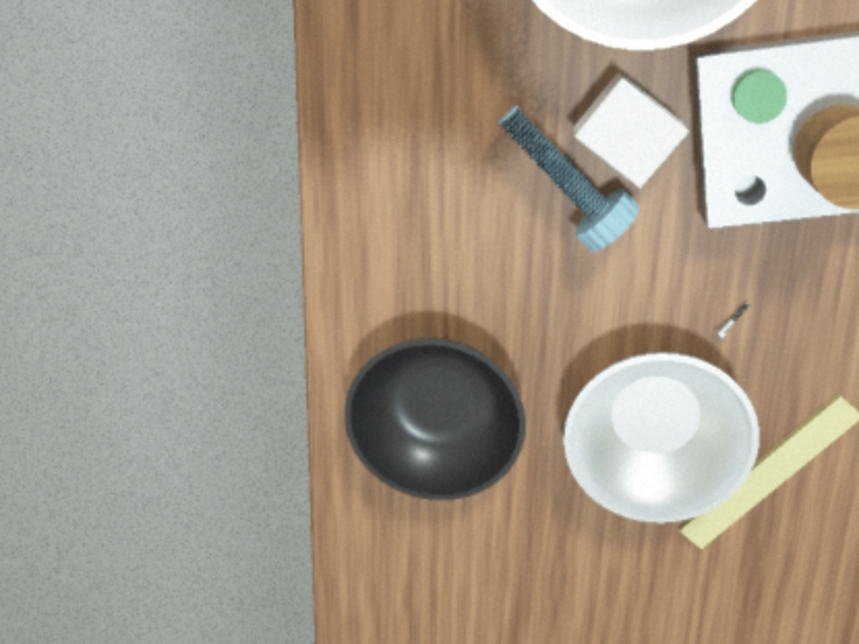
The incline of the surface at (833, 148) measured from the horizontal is 1°.
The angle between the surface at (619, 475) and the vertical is 46°.
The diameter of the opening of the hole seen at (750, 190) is 1.3 cm.
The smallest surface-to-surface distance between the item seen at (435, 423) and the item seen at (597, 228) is 6.6 cm.
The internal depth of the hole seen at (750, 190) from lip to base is 1.6 cm.
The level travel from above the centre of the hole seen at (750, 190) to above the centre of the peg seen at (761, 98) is 3.9 cm.
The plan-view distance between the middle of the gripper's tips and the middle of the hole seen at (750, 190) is 10.5 cm.
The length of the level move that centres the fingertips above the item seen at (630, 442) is 10.7 cm.
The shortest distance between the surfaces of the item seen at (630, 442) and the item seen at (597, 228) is 5.1 cm.
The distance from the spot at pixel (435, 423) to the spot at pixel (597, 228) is 13.5 cm.
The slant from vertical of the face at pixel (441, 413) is 90°.
